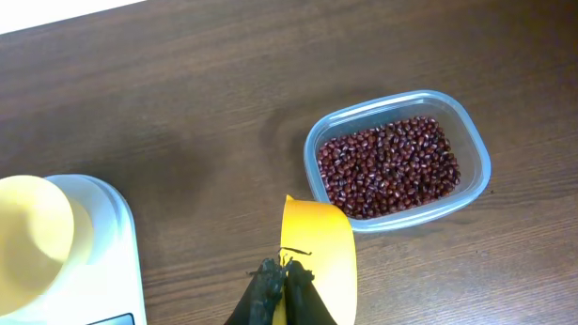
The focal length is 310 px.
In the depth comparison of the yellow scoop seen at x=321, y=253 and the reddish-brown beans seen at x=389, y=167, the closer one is the yellow scoop.
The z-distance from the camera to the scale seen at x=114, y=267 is 0.302 meters.
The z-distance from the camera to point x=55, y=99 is 0.400 meters.
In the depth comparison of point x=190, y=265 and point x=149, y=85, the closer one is point x=190, y=265.
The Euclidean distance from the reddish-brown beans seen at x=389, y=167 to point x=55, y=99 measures 0.432 meters.
